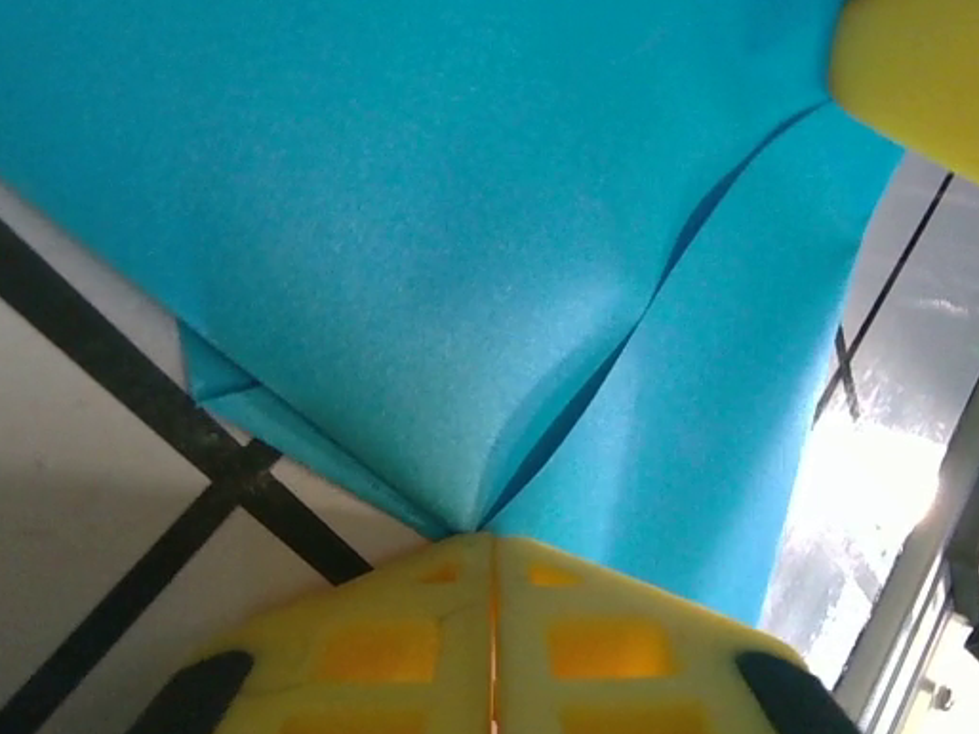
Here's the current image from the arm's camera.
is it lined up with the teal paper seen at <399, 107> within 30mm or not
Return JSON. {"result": false}
